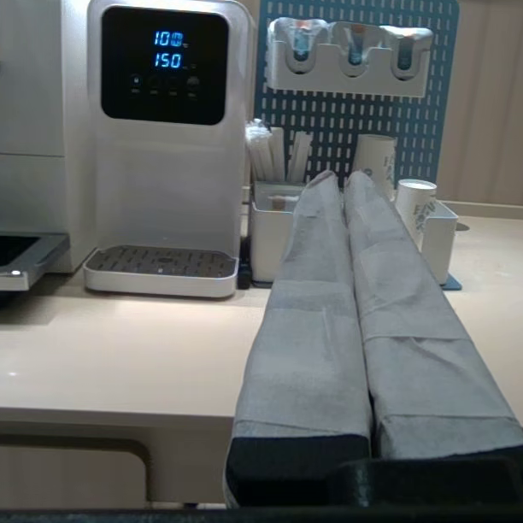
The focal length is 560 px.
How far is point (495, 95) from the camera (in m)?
1.111
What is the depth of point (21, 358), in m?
0.539
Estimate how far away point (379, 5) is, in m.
0.796
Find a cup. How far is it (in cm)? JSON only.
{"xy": [374, 152], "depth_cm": 79.7}
